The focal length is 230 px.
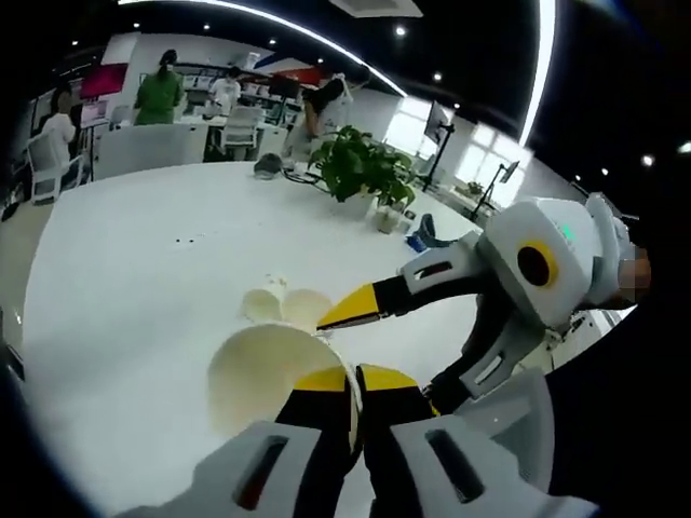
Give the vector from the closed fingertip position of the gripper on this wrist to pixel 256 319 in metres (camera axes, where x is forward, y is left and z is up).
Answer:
(0.225, 0.155, -0.051)

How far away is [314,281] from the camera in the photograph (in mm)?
486

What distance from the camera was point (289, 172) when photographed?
1047mm

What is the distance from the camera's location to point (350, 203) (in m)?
0.83

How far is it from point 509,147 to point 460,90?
1.77 meters

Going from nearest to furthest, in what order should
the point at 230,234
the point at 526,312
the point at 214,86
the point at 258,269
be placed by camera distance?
1. the point at 526,312
2. the point at 258,269
3. the point at 230,234
4. the point at 214,86

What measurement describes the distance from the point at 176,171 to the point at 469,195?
13.666 ft

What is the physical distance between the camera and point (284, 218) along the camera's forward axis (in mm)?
660

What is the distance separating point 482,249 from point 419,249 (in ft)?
2.26

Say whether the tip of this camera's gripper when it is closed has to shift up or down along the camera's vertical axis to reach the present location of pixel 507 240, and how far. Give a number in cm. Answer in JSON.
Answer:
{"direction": "up", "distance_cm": 6.1}

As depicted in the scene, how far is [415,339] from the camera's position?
1.454 ft

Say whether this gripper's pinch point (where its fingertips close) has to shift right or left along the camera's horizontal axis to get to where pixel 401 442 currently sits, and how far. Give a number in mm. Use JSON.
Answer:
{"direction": "right", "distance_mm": 16}

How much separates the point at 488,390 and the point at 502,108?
18.146 ft

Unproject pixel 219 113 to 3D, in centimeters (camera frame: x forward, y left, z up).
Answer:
(258.6, 204.9, 227.0)

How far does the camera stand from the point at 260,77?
370.0 cm

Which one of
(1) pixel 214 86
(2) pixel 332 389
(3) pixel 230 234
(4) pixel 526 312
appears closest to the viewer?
(2) pixel 332 389

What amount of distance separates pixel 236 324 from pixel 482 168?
227.27 inches

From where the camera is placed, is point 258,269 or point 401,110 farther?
point 401,110

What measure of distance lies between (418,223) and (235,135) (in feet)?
8.67

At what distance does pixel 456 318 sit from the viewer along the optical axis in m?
0.55

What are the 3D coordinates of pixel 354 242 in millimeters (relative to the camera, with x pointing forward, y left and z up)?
(693, -11, 52)

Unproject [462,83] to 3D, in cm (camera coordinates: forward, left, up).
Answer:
(333.0, -236.7, 372.9)

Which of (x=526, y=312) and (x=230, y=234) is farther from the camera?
(x=230, y=234)

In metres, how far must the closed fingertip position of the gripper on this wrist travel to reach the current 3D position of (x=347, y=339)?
0.28

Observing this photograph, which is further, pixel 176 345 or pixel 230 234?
pixel 230 234

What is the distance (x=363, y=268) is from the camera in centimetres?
59.3

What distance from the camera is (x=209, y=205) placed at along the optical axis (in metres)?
0.57
